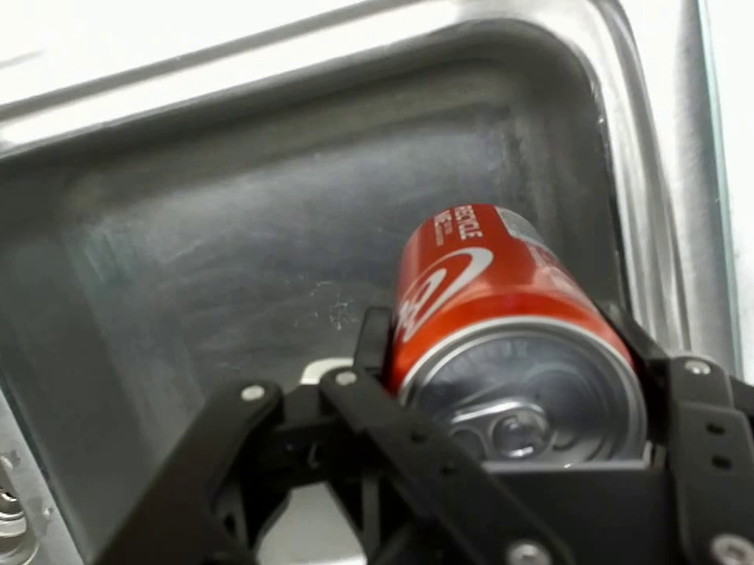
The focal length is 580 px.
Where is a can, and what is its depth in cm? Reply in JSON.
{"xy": [510, 363], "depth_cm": 13.2}
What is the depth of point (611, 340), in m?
0.131
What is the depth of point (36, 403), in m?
0.361
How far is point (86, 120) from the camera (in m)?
0.296
